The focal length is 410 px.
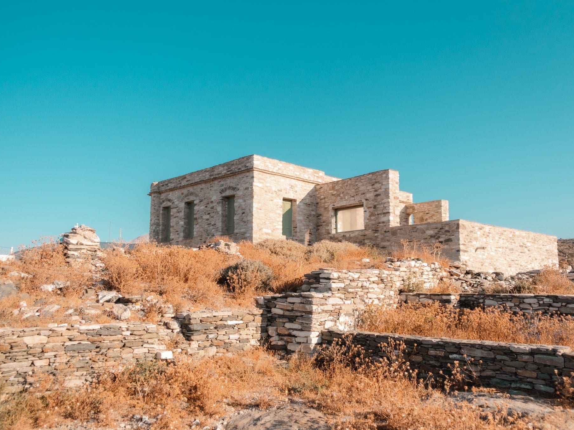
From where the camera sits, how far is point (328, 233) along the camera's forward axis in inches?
772

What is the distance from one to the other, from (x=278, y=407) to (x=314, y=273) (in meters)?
4.43

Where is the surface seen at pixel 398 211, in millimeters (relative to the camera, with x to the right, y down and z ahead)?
(4870, -134, 17689)

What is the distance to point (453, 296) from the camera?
10.6 metres

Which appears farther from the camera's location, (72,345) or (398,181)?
(398,181)

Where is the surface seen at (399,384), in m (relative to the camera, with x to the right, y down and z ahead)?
(1.78, 2.69, 6.43)

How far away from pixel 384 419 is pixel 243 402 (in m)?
2.21

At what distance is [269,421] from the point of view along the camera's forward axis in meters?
5.66

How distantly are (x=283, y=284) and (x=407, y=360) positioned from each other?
428cm

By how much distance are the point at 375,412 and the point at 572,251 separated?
25.7 meters

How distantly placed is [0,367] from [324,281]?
6.34 meters

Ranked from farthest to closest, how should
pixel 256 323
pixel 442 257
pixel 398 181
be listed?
pixel 398 181 → pixel 442 257 → pixel 256 323

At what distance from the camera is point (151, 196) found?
77.5ft

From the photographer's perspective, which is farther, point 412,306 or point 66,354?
point 412,306

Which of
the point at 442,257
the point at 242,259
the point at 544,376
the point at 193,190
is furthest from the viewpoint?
the point at 193,190

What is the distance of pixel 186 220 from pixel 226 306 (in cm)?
1330

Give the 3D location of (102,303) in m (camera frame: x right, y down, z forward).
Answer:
(-3.77, 1.80, 8.47)

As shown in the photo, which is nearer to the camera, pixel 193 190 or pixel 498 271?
pixel 498 271

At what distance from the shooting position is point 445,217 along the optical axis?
1977cm

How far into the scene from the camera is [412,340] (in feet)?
24.0

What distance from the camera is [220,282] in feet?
35.4

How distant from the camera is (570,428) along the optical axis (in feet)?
14.5

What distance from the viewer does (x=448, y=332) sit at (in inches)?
330
